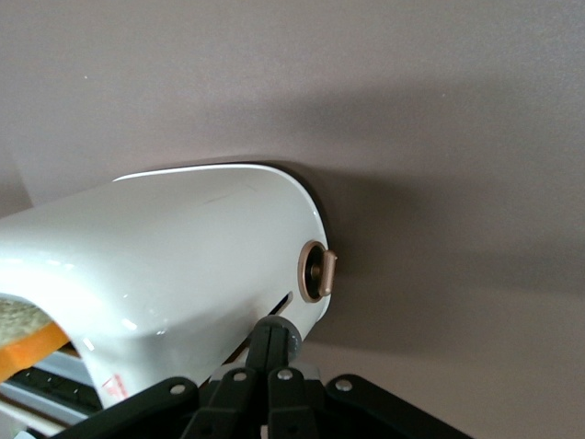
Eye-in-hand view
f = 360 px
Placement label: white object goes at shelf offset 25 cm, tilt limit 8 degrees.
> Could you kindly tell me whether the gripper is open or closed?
It can't be told clearly.
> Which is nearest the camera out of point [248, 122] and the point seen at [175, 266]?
the point seen at [175, 266]
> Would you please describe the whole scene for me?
A glossy white object with a rounded end and a copper-coloured fitting rests against a plain grey-brown surface. Black gripper parts reach in from the bottom of the view, and something orange is partly visible at the left edge. A soft shadow falls to the right of the white object.
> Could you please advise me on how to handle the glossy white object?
Please grip it gently and avoid scraping its shiny surface with the hard black gripper.
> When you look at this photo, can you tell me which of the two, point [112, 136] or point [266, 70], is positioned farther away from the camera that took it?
point [112, 136]
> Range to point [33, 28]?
approximately 0.328 metres
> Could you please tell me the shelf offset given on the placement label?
The shelf offset given on the label is 25 cm.
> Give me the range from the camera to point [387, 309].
approximately 0.261 metres
